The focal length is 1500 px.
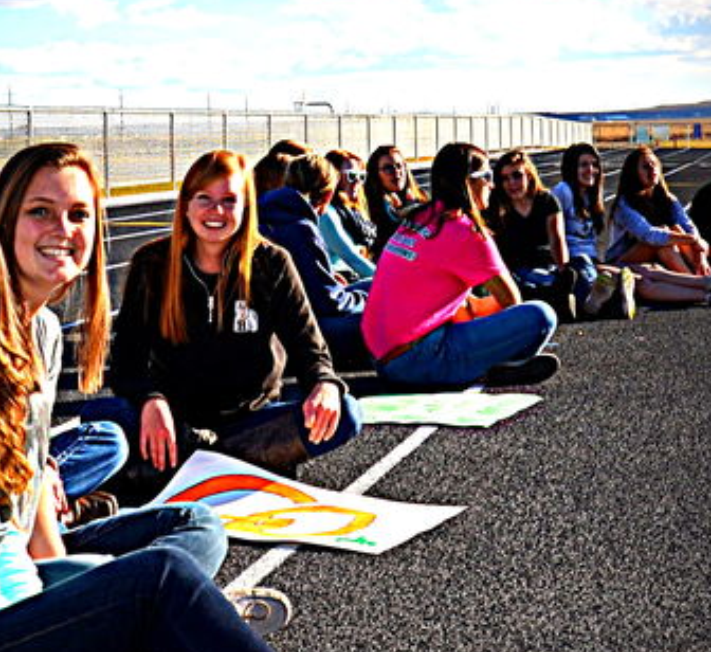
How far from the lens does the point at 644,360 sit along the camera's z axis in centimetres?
1067

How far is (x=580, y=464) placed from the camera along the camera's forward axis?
7.41 metres

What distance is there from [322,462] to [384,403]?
5.27 feet

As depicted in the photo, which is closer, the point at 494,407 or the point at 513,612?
the point at 513,612

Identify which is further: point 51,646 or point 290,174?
point 290,174

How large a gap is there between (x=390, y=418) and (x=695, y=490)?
2.13 m

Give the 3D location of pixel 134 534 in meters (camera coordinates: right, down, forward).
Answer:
(-0.67, 0.63, 4.50)

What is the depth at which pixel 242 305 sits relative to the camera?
6.74 m

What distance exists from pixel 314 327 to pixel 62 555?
120 inches

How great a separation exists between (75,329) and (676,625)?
820 centimetres

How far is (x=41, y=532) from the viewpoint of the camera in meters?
3.89

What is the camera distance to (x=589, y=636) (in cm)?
486

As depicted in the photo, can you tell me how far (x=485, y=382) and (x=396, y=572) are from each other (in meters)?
4.21

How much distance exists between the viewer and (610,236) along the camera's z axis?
534 inches

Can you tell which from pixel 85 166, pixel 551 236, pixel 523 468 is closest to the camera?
pixel 85 166

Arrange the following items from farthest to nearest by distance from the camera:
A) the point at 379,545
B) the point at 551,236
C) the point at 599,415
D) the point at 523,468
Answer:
the point at 551,236 > the point at 599,415 > the point at 523,468 > the point at 379,545

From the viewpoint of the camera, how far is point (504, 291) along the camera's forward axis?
933 centimetres

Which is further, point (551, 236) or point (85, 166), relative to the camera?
point (551, 236)

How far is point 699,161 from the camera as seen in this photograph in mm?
63615

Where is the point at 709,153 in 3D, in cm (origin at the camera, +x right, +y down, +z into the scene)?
(1831, -892, 7904)

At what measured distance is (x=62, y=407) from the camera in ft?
29.2

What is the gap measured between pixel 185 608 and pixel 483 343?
20.7 ft

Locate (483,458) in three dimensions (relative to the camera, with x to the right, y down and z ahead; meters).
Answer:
(0.64, 0.66, 7.55)
